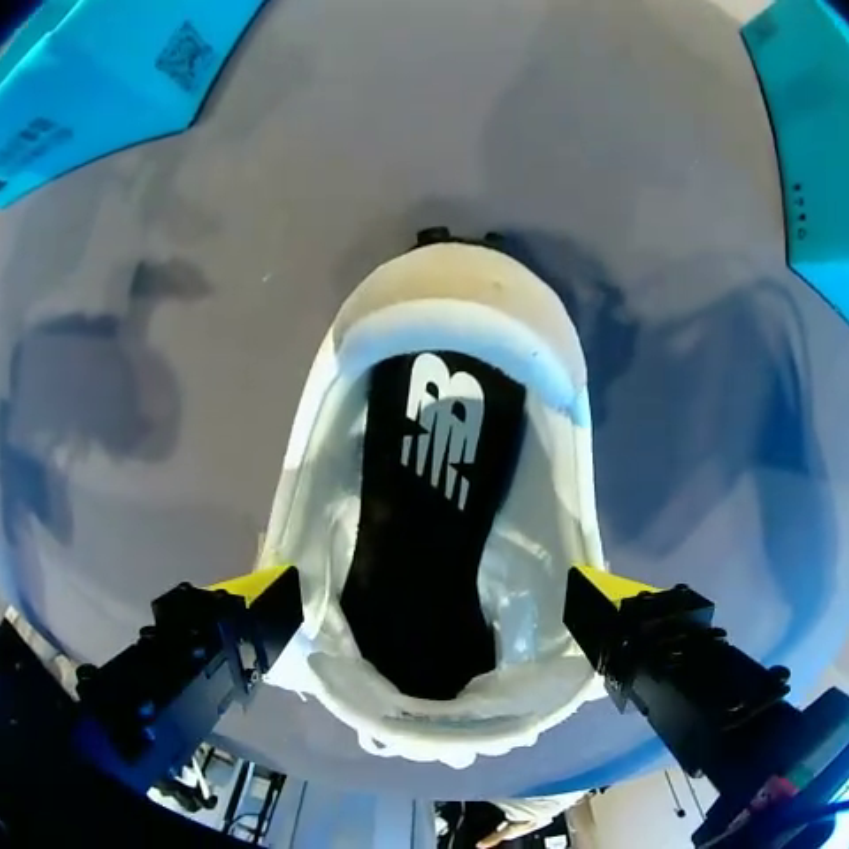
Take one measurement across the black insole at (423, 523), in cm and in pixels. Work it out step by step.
Real span: about 5.2 cm
Edges: (359, 515), (489, 532)
Span in pixels = sqrt((489 - 359)^2 + (532 - 515)^2) = 131 px
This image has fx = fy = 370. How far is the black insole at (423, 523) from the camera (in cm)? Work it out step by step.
Depth = focal length * real span / span in pixels = 370 * 5.2 / 131 = 14.7 cm
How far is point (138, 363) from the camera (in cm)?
17.5
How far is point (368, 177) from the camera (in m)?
0.152
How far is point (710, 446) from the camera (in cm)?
18.5
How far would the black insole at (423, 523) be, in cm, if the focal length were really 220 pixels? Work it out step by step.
Depth = focal length * real span / span in pixels = 220 * 5.2 / 131 = 8.7 cm
